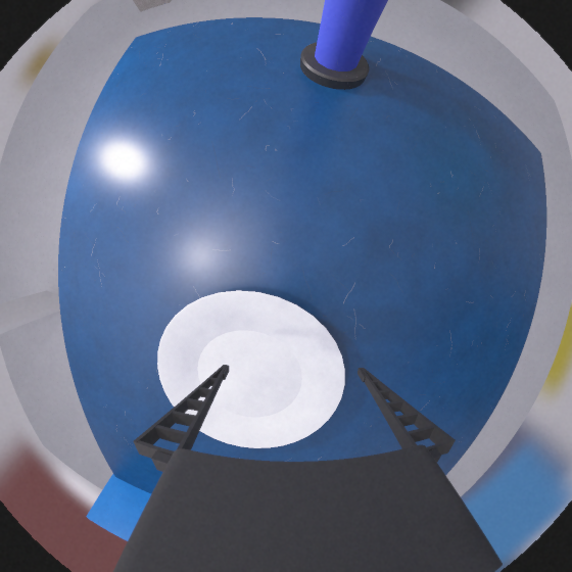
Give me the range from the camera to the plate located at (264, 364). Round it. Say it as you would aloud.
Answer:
twenty-five centimetres
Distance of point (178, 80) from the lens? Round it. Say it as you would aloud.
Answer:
nineteen centimetres
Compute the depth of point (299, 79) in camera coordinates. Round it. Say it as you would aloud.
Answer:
nineteen centimetres
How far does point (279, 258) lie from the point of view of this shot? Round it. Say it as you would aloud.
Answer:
twenty-three centimetres
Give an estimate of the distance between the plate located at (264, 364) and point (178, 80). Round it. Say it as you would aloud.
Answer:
forty centimetres
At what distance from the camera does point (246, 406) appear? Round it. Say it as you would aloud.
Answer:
twenty-six centimetres
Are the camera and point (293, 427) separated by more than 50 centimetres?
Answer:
nope
